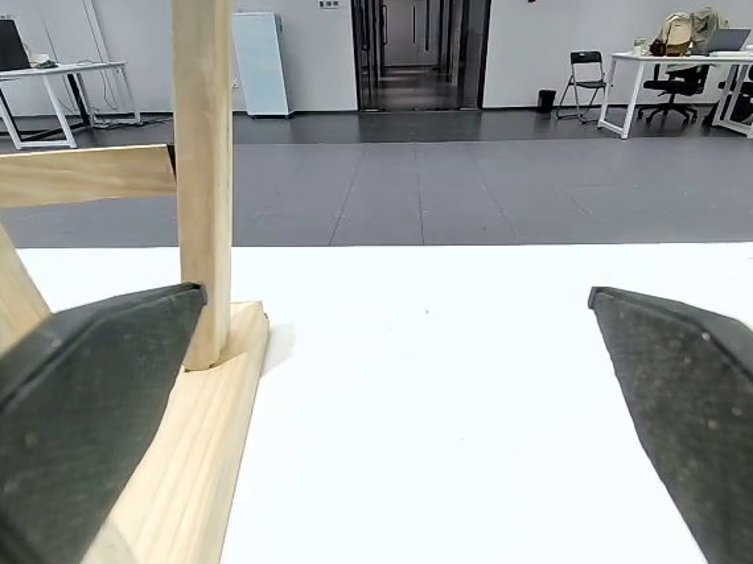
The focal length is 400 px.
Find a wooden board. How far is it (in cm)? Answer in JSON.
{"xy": [21, 180], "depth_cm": 19.4}
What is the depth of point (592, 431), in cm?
21.5
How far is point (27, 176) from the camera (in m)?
0.19
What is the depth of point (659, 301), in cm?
7.6
